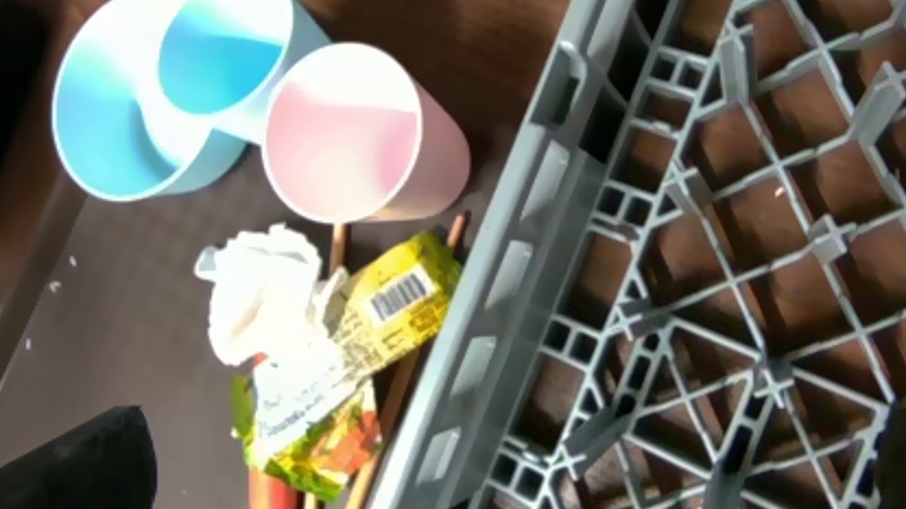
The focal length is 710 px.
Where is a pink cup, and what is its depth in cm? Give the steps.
Location: (363, 138)
Edges: (267, 133), (461, 133)
Size in the image = 461 - 267 = 194 px
Physical size ~ 8.4 cm
Distance from the camera = focal length * physical size / size in the image = 710 * 8.4 / 194 = 30.7 cm
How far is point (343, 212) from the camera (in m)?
0.302
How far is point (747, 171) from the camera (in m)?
0.320
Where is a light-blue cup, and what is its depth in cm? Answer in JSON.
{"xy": [243, 31], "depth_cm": 34.9}
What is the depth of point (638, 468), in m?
0.320
